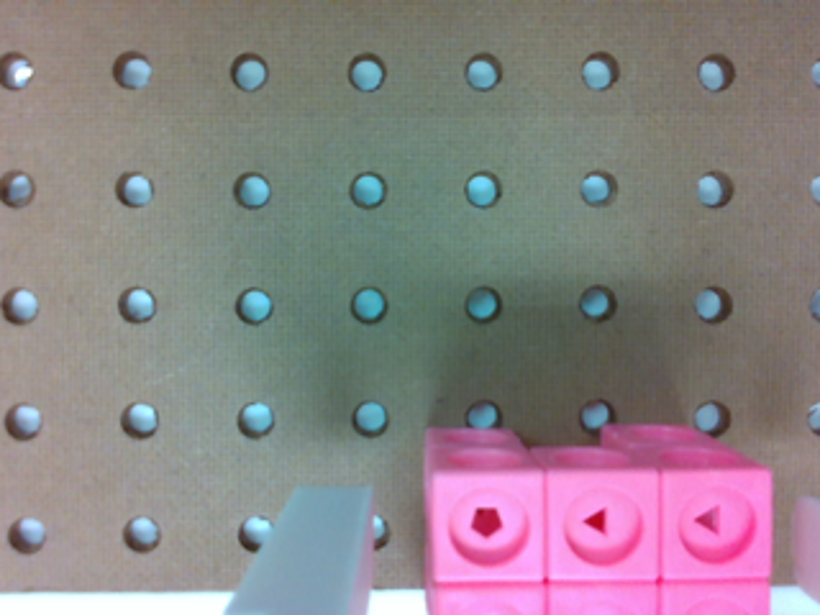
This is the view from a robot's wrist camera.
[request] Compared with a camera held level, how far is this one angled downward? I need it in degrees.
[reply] 87 degrees
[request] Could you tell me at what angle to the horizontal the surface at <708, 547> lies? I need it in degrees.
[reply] 17 degrees
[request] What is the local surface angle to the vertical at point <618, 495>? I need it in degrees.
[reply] 75 degrees
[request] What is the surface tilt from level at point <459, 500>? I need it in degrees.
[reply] 8 degrees
